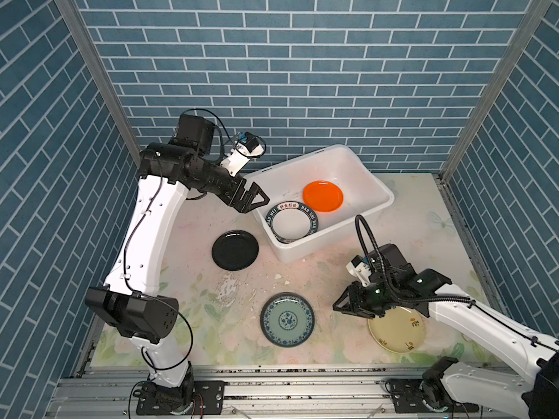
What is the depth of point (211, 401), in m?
0.740
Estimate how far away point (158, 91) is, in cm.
99.5
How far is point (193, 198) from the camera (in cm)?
61.9
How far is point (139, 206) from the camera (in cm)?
47.2
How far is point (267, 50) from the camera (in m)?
0.895
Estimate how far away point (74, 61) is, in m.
0.836
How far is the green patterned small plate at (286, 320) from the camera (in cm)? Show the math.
Endpoints: (267, 300), (306, 339)
Actual size ≈ 14.8 cm
Size in pixels = sqrt((306 - 267)^2 + (339 - 300)^2) = 55 px
Focal length ≈ 310 px
Depth = focal length * actual size / size in pixels = 310 * 14.8 / 55 = 83.4 cm
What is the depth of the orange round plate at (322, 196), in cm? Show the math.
Endpoints: (301, 196), (343, 196)
Actual size ≈ 15.4 cm
Size in pixels = 343 - 301 = 42 px
Depth = focal length * actual size / size in pixels = 310 * 15.4 / 42 = 113.7 cm
